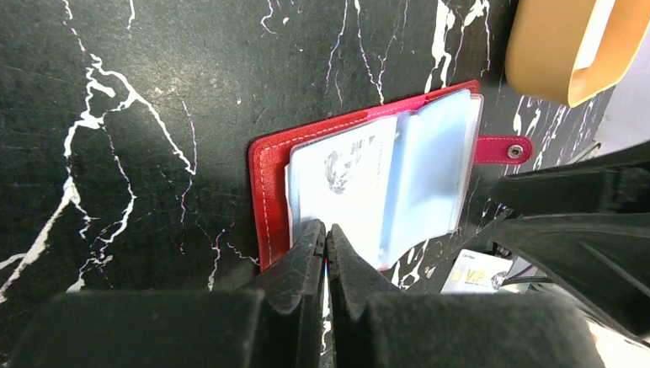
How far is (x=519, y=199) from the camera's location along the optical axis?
0.659ft

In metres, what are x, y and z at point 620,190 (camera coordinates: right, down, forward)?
(0.151, 0.003, 0.181)

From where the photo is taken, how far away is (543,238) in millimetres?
168

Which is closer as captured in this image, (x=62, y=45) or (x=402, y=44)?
(x=62, y=45)

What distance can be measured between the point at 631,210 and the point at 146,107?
0.229 m

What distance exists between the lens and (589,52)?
308 millimetres

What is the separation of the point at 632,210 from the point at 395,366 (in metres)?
0.219

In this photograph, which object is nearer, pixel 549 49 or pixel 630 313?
pixel 630 313

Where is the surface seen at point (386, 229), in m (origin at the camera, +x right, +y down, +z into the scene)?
(0.033, 0.025, 0.198)

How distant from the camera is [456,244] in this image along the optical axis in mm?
313

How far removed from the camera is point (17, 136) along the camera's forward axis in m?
0.081

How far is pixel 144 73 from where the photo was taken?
3.67 inches

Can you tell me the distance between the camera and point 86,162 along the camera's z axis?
0.302 feet

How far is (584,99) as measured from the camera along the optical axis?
0.244m

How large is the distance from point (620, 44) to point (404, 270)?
28.0cm

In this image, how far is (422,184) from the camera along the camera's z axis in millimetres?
203

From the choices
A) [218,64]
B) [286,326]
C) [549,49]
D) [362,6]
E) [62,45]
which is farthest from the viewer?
[549,49]

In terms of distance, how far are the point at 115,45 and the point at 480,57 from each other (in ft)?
0.636

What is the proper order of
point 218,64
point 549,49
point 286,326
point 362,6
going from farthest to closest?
point 549,49
point 362,6
point 218,64
point 286,326

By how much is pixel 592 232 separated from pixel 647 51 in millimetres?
554

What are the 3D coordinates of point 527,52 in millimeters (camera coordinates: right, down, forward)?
(120, -78, 212)

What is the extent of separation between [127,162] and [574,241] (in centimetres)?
18.2

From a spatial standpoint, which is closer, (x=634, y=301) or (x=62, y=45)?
(x=62, y=45)
